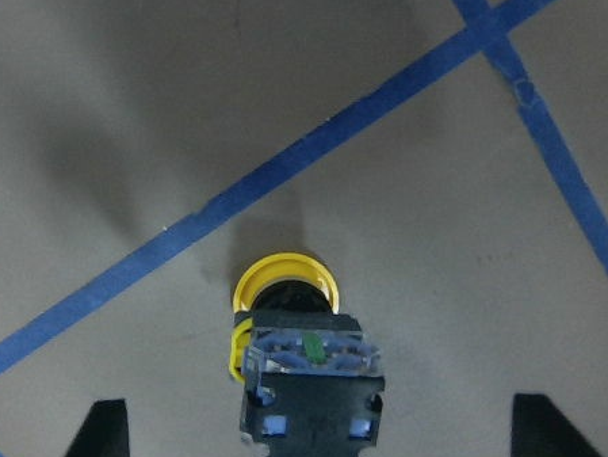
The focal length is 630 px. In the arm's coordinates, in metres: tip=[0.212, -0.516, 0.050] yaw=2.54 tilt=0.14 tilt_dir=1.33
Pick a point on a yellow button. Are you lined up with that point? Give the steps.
Yellow button: at (304, 365)
Spot straight below the gripper: (313, 402)
Gap right in the image ≈ -0.002 m
Gap up in the image ≈ 0.008 m
Image right, in the arm's axes = (cos(yaw), sin(yaw)) = (cos(2.54), sin(2.54)) = (-0.824, 0.566)
Image up, in the arm's axes = (-sin(yaw), cos(yaw)) = (-0.566, -0.824)
Move = gap right × image right + gap up × image up = -0.002 × (-0.824, 0.566) + 0.008 × (-0.566, -0.824) = (-0.003, -0.008) m
Target = tip + move = (0.212, -0.516) + (-0.003, -0.008) = (0.209, -0.524) m
Length of the move = √((-0.003)² + (-0.008)²) = 0.009 m
Lined up (within 0.02 m)? 0.009 < 0.02, so yes
